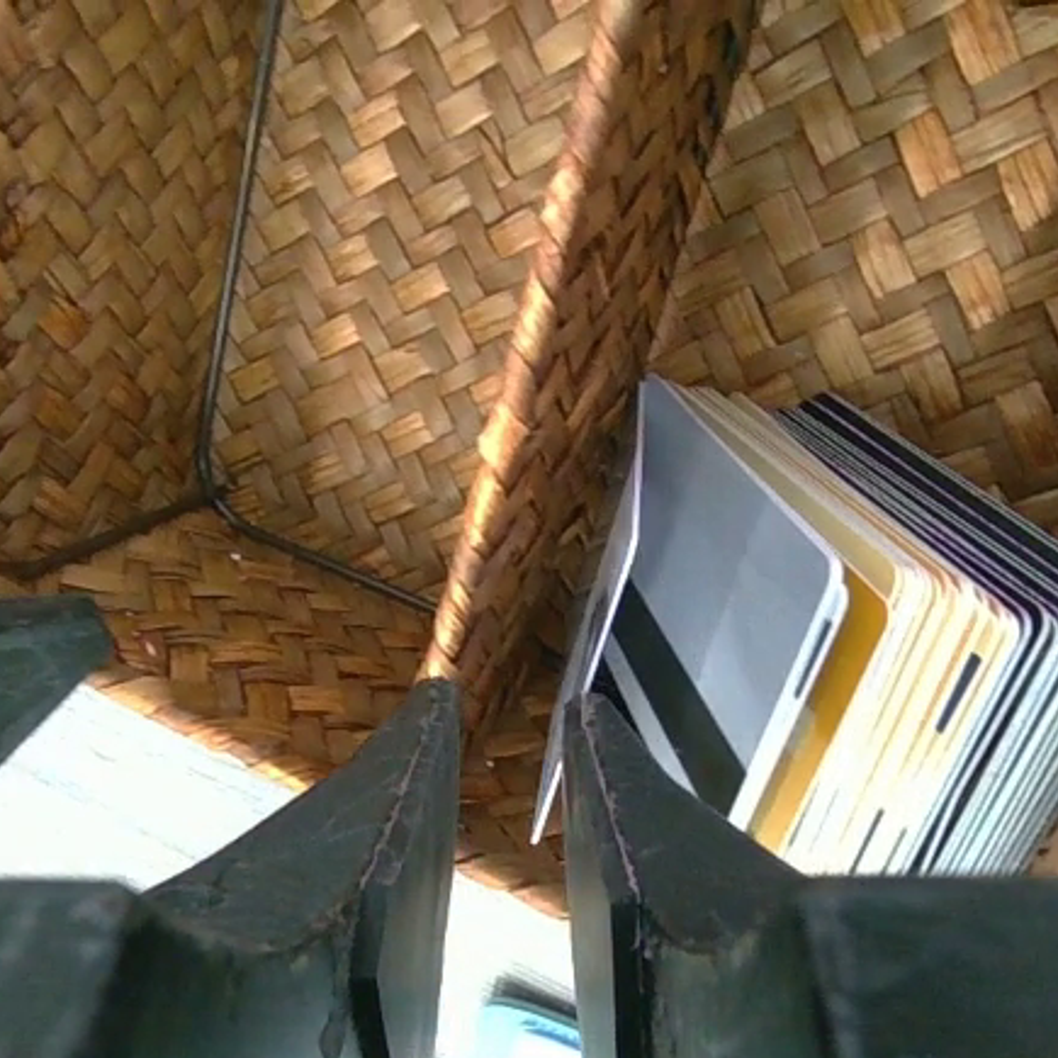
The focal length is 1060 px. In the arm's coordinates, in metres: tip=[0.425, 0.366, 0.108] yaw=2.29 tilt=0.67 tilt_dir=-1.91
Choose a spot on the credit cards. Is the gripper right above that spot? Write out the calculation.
Credit cards: pixel (881, 660)
Where the gripper would land: (661, 553)
Error right in the image ≈ 0.049 m
Error up in the image ≈ 0.012 m, after correcting for the viewing angle (in raw pixels, the point is below the landing spot)
Image right, in the arm's axes = (cos(yaw), sin(yaw)) = (cos(2.29), sin(2.29)) = (-0.659, 0.752)
Image up, in the arm's axes = (-sin(yaw), cos(yaw)) = (-0.752, -0.659)
Move = error right × image right + error up × image up = 0.049 × (-0.659, 0.752) + 0.012 × (-0.752, -0.659) = (-0.041, 0.029) m
Goal = tip + move = (0.425, 0.366) + (-0.041, 0.029) = (0.384, 0.395) m
Distance to move = √((-0.041)² + 0.029²) = 0.050 m
Lined up (within 0.02 m)? 0.050 ≥ 0.02, so no
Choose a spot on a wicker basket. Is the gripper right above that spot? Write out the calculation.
Wicker basket: pixel (222, 609)
Where the gripper would land: (661, 553)
Error right in the image ≈ -0.084 m
Error up in the image ≈ -0.011 m
Image right, in the arm's axes = (cos(yaw), sin(yaw)) = (cos(2.29), sin(2.29)) = (-0.659, 0.752)
Image up, in the arm's axes = (-sin(yaw), cos(yaw)) = (-0.752, -0.659)
Move = error right × image right + error up × image up = -0.084 × (-0.659, 0.752) + (-0.011) × (-0.752, -0.659) = (0.064, -0.056) m
Goal = tip + move = (0.425, 0.366) + (0.064, -0.056) = (0.489, 0.310) m
Distance to move = √(0.064² + (-0.056)²) = 0.085 m
Lined up (within 0.02 m)? 0.085 ≥ 0.02, so no
